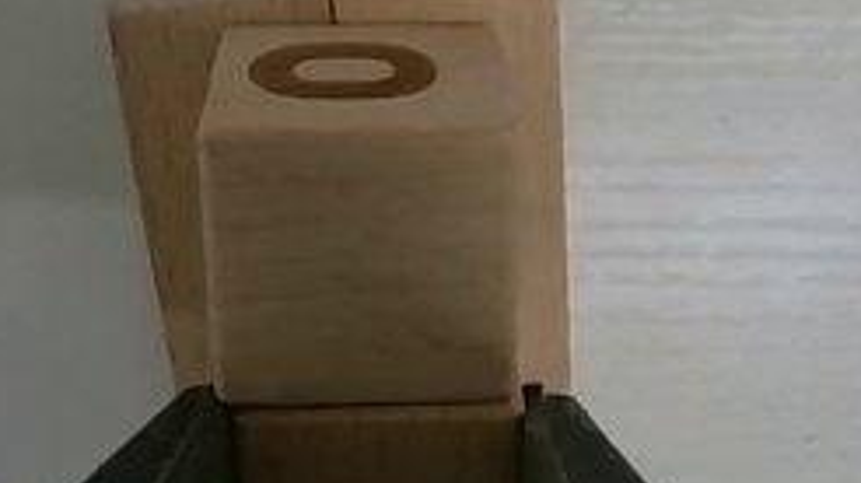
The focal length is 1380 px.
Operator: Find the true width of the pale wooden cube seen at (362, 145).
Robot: Approx. 2.8 centimeters
